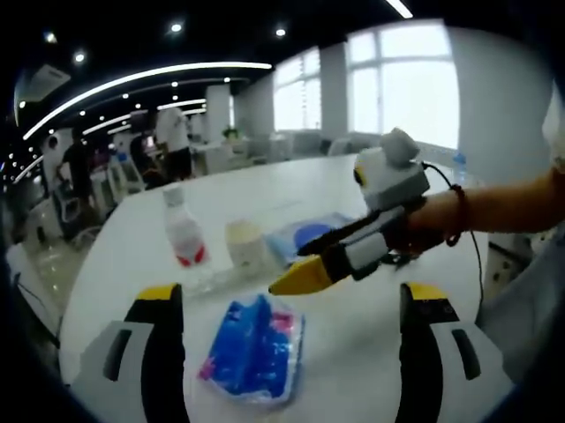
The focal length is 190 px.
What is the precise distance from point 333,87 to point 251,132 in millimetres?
3343

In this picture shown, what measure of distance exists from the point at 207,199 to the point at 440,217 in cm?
67.5

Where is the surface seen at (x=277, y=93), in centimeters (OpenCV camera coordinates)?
(-31.2, -277.4, 402.5)

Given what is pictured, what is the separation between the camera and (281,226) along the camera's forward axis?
45.8cm

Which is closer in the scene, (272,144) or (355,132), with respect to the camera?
(355,132)

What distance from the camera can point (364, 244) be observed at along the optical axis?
5.18 inches

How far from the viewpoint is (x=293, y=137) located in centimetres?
244.1

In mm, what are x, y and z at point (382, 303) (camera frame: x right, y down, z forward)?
(139, 146, 230)

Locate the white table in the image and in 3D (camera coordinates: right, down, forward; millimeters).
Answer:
(353,344), at (79, 172, 177)

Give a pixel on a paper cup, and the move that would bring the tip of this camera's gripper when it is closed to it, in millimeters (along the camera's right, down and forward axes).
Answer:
(244, 247), offset (-65, 10, 144)

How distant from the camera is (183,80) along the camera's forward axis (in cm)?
351.3

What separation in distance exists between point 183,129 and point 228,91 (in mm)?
3691

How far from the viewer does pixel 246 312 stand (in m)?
0.200

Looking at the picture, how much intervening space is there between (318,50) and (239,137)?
227.3cm

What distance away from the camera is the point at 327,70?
2604 millimetres

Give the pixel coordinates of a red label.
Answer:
[199,254]

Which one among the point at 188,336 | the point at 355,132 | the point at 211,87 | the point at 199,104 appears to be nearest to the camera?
the point at 188,336

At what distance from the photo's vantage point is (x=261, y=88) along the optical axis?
4485mm

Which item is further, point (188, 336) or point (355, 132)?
point (355, 132)

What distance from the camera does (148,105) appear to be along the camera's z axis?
3.810 meters
